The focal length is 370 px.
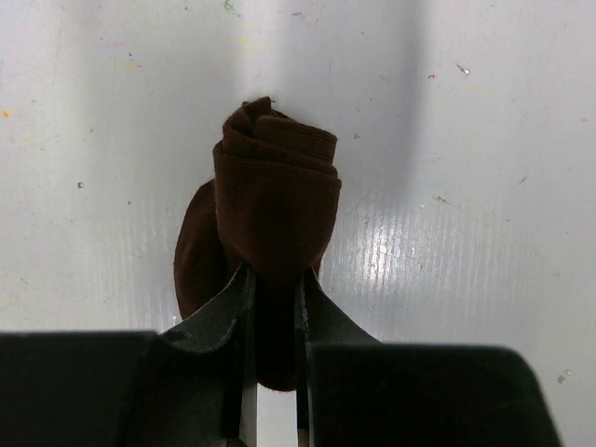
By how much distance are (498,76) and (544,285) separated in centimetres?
10.3

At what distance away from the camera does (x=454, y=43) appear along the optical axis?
16.1 centimetres

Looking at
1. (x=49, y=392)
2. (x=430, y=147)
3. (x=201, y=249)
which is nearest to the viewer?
(x=49, y=392)

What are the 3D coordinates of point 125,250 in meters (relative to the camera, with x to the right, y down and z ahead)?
(-0.078, 0.011, 0.166)

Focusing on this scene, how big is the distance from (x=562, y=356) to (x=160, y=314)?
0.658ft

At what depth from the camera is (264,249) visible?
4.85 inches

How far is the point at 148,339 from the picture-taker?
0.039 metres

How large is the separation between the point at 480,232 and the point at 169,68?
160mm

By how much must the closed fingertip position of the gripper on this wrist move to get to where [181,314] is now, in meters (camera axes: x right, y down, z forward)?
(-0.044, 0.021, 0.009)

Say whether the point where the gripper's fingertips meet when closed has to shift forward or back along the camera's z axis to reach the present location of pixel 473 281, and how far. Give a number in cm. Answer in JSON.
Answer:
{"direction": "forward", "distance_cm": 2.6}

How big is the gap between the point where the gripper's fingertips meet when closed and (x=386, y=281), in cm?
5.5

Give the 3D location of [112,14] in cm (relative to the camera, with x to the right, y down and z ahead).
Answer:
(-7.8, -9.0, 15.3)

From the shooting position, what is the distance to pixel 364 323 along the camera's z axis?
176 mm

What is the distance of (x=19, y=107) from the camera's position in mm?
156

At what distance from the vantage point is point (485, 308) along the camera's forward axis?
0.178 meters

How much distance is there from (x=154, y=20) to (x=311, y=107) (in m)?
0.076

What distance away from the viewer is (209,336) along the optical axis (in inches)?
2.94

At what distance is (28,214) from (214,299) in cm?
11.8

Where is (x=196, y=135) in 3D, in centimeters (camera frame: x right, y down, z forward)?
(-4.4, -4.0, 16.1)

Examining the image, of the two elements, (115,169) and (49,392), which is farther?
(115,169)

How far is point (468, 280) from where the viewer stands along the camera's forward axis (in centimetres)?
17.6

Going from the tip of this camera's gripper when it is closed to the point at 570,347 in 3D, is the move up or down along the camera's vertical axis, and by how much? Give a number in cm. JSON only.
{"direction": "down", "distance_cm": 4.4}

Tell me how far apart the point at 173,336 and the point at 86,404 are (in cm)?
4.3

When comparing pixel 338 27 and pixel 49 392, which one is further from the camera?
pixel 338 27

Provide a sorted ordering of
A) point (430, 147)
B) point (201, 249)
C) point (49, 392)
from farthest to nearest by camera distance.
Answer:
point (430, 147) → point (201, 249) → point (49, 392)

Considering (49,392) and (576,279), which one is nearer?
(49,392)

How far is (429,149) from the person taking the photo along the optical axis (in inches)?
6.56
